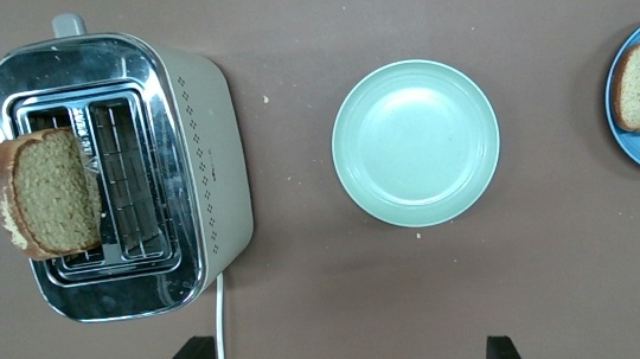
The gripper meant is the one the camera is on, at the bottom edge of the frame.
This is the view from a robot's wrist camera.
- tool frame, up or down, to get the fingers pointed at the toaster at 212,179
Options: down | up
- up
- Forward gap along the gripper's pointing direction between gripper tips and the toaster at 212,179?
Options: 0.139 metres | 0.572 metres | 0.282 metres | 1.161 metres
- 0.282 metres
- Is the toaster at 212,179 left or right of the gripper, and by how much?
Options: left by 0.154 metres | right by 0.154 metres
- left by 0.154 metres
